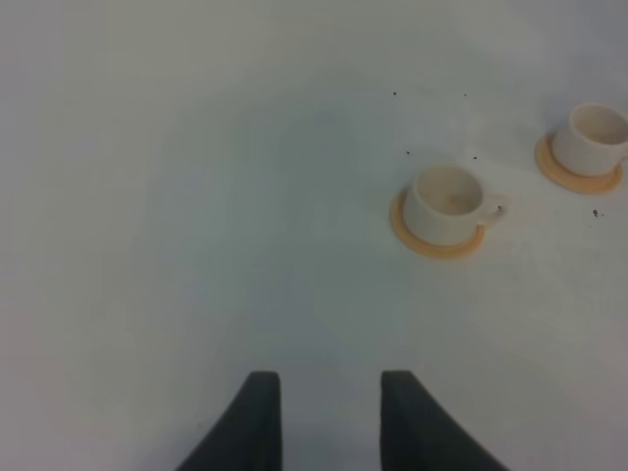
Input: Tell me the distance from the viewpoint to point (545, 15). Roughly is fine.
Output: approximately 66 cm
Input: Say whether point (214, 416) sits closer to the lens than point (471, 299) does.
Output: yes
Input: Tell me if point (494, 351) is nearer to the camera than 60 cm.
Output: yes
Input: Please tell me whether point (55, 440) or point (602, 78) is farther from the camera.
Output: point (602, 78)
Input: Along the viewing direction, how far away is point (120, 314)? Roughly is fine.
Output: approximately 42 cm
